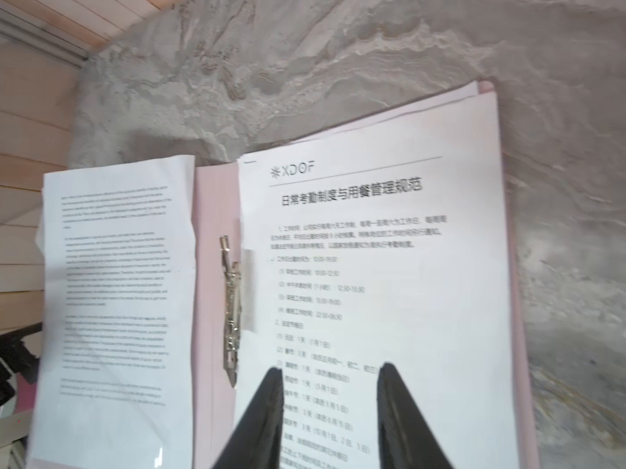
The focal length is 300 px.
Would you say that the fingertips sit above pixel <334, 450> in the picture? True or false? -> true
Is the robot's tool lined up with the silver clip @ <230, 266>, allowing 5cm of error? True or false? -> false
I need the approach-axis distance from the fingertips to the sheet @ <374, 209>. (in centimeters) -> roughly 13.0cm
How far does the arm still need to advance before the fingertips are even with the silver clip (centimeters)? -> roughly 17.0cm
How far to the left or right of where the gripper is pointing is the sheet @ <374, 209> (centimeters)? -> right 3.9cm
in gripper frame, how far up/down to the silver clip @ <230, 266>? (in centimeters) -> down 8.0cm
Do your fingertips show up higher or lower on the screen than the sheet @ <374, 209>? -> lower
